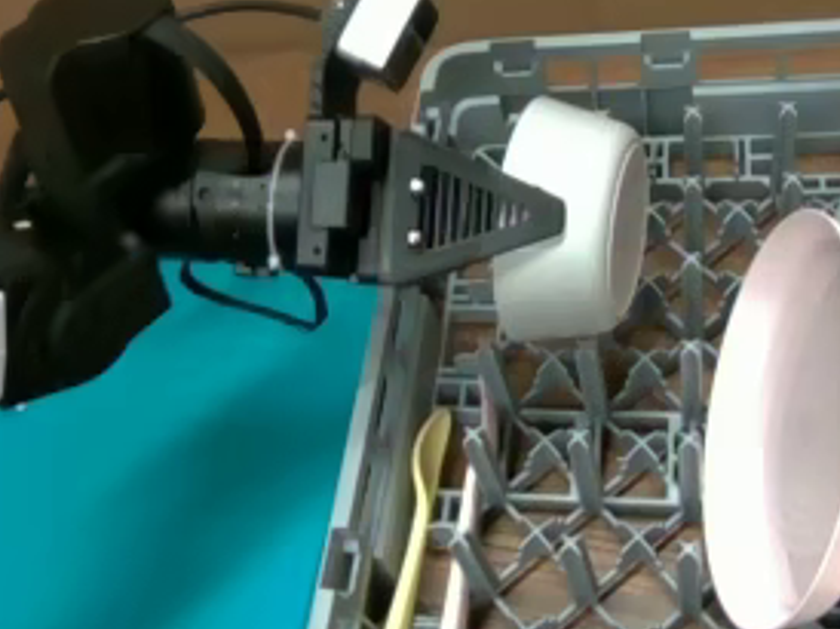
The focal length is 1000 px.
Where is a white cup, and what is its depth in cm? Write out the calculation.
Location: (568, 280)
Edge pixels: (562, 337), (582, 111)
Apparent span = √((582 - 562)² + (337 - 111)²) = 227 px
Real span ≈ 10.5 cm
Depth = focal length × real span / apparent span = 1000 × 10.5 / 227 = 46.3 cm
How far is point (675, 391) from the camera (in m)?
0.575
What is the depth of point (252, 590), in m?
0.567
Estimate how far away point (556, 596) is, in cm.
52.3
